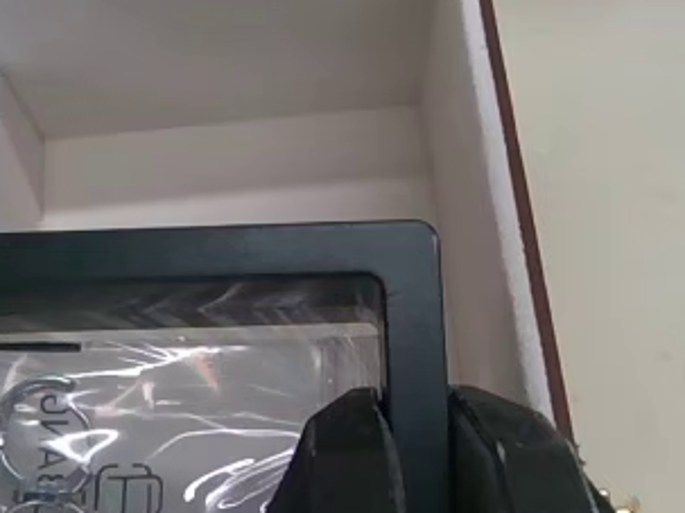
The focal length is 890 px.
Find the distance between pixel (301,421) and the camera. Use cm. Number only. 10.1
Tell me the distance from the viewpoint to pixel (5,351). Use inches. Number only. 4.2
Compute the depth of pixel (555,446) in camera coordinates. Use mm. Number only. 78
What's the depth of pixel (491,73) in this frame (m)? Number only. 0.131
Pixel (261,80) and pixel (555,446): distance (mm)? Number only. 113
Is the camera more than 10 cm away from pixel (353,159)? yep
